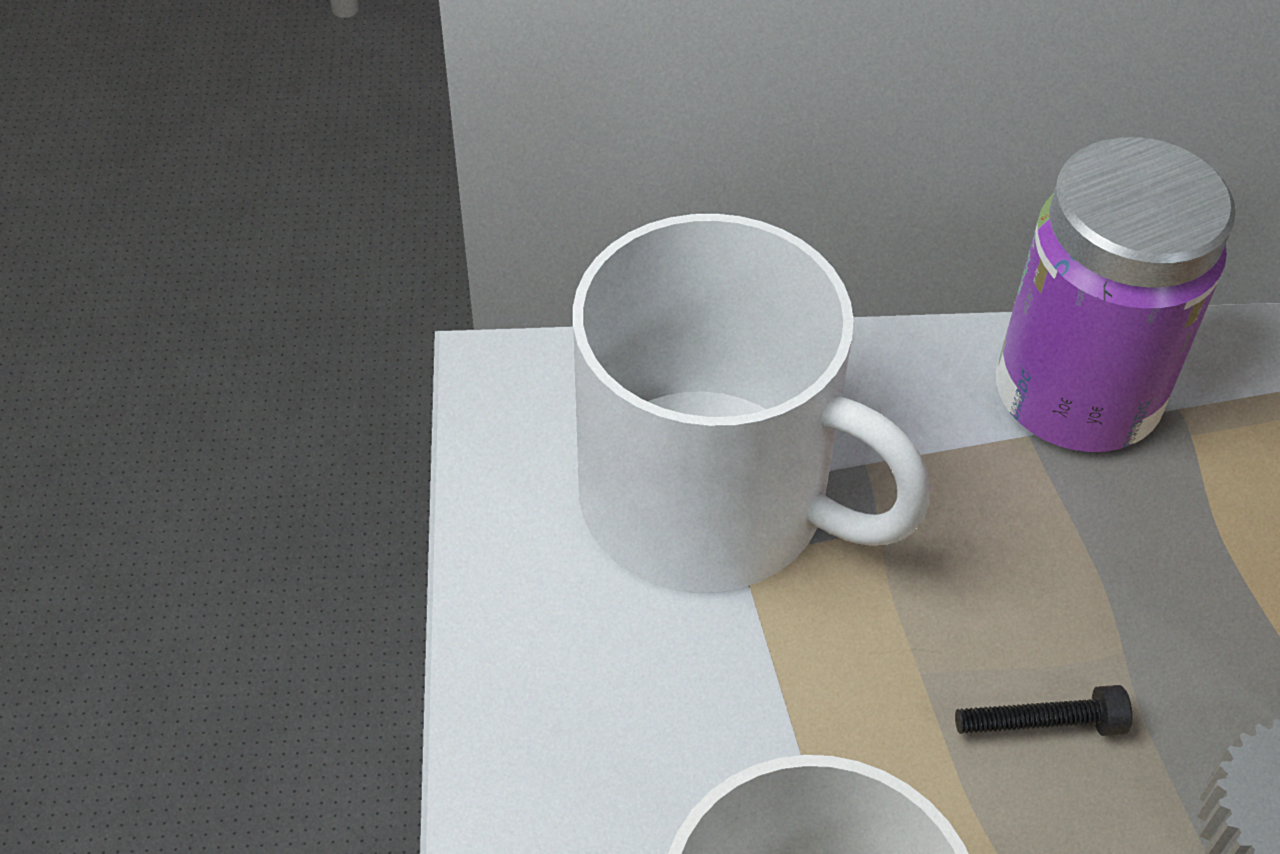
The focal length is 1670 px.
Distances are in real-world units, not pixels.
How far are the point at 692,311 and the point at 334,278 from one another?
1.019 meters

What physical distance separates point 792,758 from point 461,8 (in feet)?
1.767

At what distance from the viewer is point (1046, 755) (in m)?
0.517

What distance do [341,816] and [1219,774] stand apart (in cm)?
83.7

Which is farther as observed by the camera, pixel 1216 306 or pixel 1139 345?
pixel 1216 306

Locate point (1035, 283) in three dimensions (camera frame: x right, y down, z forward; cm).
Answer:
(12.9, -4.7, 54.6)

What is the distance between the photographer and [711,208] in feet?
3.209

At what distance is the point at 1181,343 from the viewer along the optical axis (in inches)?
21.38

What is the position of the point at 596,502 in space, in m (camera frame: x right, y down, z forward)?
(-0.014, 0.025, 0.544)

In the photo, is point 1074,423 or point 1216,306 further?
point 1216,306

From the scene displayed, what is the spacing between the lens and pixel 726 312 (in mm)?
562

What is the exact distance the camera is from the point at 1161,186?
0.525 meters

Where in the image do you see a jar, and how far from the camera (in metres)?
[1114,292], 0.521 metres

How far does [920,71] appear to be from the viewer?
90.4 cm

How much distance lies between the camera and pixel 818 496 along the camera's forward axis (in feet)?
1.779

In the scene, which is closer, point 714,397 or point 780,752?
point 780,752

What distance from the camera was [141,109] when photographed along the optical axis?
1.668m

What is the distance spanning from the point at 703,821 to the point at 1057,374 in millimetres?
220
